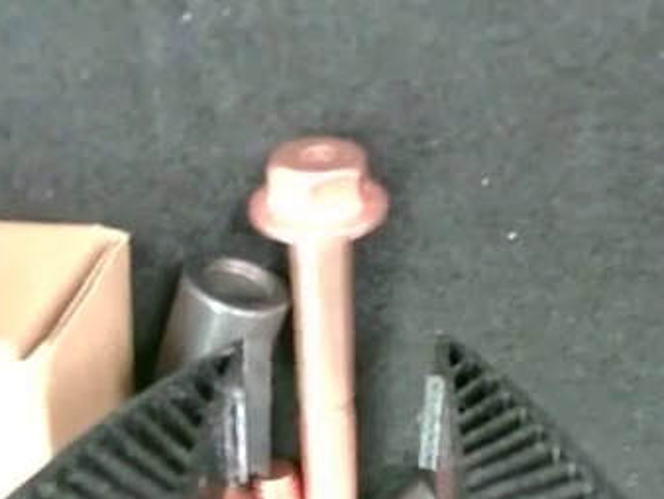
Q1. The copper bolt @ (323, 334) is less than 4 in from camera, true? (yes/no)
A1. No

Q2. From where this photo was taken, how far away is point (452, 276)? A rough figure will do. Tell me briefly.
A2. Point (452, 276) lies at roughly 5 in from the camera.

Q3. Of point (515, 169) and point (368, 456), is the latter farther from the camera? (yes/no)
A3. Yes

Q4. Point (234, 336) is how far from point (572, 248)? A rough figure will do. Use a full sentence.
A4. In the real scene, point (572, 248) and point (234, 336) are separated by 2 in, point to point.

Q5. What's the length of the vector from point (572, 470) to point (376, 228)? A rough figure will do. Use a full sentence.
A5. The actual distance between point (572, 470) and point (376, 228) is close to 2 in.

Q6. How far into the scene is point (234, 336), counting from the camera? A rough figure will do. Use a full sentence.
A6. From the look of it, point (234, 336) is 5 in from the camera.

